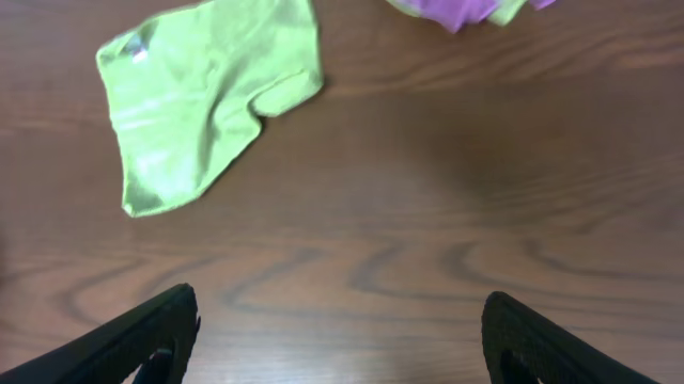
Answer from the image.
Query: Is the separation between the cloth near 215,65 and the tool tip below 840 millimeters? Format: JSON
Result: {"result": true}
